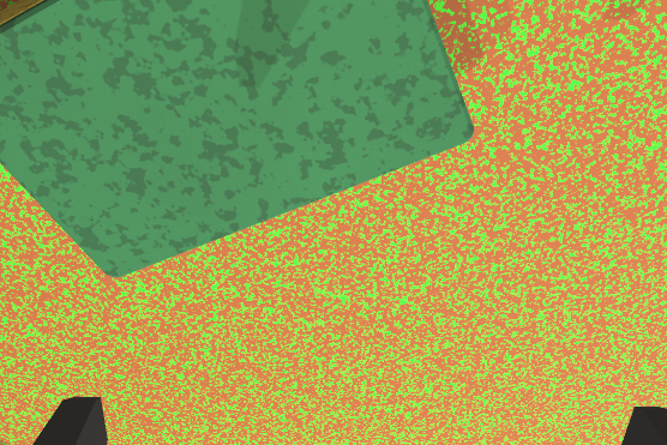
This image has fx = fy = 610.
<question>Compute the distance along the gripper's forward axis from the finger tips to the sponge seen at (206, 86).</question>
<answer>7.7cm</answer>
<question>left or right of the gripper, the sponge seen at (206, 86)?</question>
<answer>left</answer>
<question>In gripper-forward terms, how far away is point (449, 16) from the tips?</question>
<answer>10.8cm</answer>
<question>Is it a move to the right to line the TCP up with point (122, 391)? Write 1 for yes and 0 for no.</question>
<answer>0</answer>
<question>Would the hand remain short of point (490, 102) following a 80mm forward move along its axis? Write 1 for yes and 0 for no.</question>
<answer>1</answer>
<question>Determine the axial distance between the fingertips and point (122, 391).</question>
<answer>14.4cm</answer>
